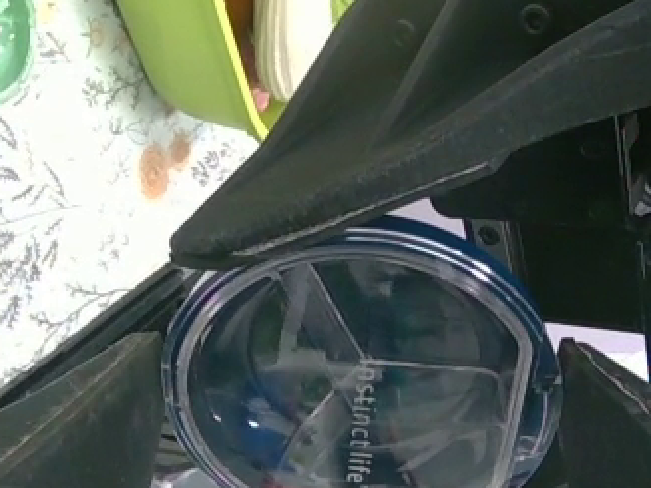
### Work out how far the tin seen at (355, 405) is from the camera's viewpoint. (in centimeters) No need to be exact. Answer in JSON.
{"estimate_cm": 15}

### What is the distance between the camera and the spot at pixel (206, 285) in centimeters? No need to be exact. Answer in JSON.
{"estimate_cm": 13}

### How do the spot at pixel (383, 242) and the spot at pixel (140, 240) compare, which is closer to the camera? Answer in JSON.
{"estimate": "spot at pixel (383, 242)"}

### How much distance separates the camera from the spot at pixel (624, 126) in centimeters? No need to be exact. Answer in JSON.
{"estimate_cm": 16}

